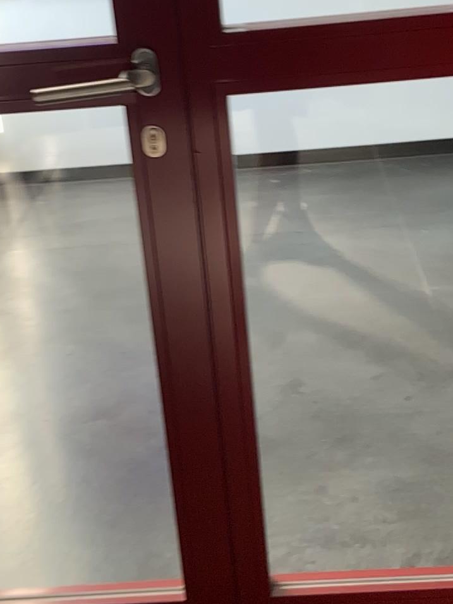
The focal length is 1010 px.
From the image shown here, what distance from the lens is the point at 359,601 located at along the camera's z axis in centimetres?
184

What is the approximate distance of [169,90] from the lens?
4.68 feet

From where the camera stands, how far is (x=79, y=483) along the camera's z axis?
7.67 ft

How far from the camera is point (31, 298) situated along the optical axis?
3.25 meters

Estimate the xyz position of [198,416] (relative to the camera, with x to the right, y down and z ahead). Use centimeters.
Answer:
(-5, 19, 167)

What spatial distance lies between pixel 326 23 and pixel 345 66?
70mm

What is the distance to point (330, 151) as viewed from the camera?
427 centimetres

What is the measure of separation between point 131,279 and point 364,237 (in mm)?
814

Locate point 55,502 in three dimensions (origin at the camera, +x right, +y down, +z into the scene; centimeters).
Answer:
(-38, 44, 228)

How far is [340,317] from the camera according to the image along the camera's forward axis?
9.78ft

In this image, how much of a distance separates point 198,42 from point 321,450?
4.11 feet

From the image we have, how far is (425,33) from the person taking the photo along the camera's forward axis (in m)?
1.41

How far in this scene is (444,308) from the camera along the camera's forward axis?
9.82 ft

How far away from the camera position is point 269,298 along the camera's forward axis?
3.14m

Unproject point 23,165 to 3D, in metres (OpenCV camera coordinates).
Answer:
(-0.87, -0.58, 4.27)
